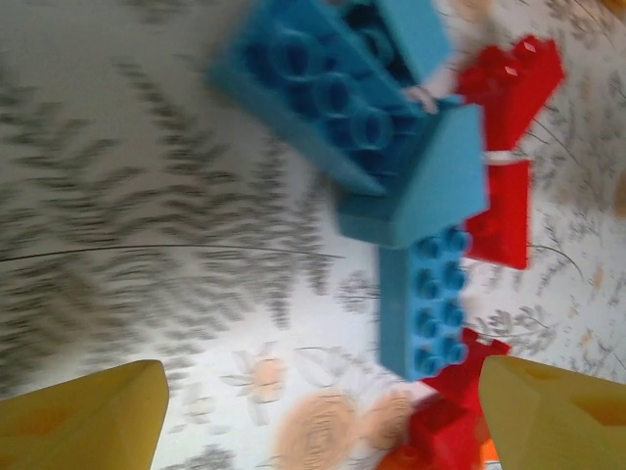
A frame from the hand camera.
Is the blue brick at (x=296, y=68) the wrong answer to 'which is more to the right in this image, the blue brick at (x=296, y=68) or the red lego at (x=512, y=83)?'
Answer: Yes.
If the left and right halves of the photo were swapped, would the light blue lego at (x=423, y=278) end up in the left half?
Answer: Yes.
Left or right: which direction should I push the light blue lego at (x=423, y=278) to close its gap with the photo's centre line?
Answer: Left.
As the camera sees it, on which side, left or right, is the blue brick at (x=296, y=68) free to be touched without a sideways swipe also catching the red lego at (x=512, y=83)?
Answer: Left.
